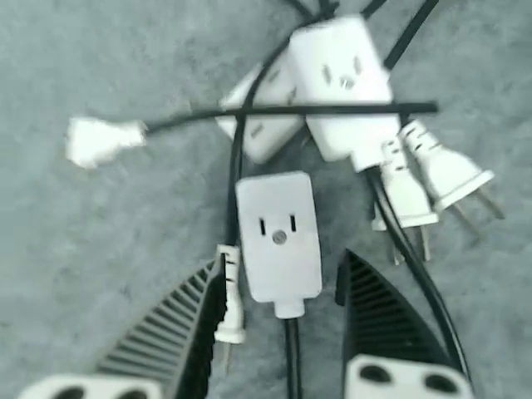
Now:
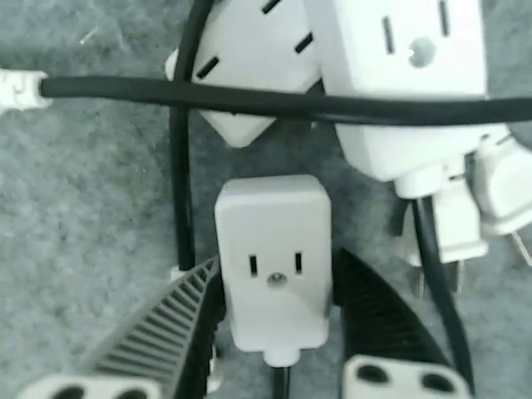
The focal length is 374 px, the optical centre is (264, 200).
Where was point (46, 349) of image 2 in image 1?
[114, 323]
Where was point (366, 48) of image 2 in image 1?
[317, 78]
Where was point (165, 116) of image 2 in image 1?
[213, 152]
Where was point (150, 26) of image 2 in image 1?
[207, 102]
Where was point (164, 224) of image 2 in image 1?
[207, 222]
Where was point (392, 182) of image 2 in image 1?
[365, 183]
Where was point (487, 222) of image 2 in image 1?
[436, 203]
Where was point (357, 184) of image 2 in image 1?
[341, 187]
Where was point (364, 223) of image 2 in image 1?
[348, 214]
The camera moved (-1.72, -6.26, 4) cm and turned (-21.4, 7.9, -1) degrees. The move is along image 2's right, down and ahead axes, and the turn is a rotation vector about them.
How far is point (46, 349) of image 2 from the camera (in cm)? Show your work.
Match in image 1: (114, 323)
Lens distortion: small
With the camera's turn undone = (114, 323) rotated by (21.4, -7.9, 1) degrees = (58, 179)
Parallax in y = 179 - 349 = -170 px
Pixels from centre = 179 - 200 = -21 px
Depth = (focal length * move down - pixels from centre * move ahead) / parallax = (374 * (-6.26) - (-21) * 4) / (-170) = (-2341.24 - (-84)) / (-170) = -2257.24 / (-170) = 13.3 cm
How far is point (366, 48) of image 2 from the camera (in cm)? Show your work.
Match in image 1: (317, 78)
Lens distortion: small
With the camera's turn undone = (317, 78) rotated by (21.4, -7.9, 1) degrees = (275, -104)
Parallax in y = -104 - 48 = -152 px
Pixels from centre = -104 - 200 = -304 px
Depth = (focal length * move down - pixels from centre * move ahead) / parallax = (374 * (-6.26) - (-304) * 4) / (-152) = (-2341.24 - (-1216)) / (-152) = -1125.24 / (-152) = 7.4 cm
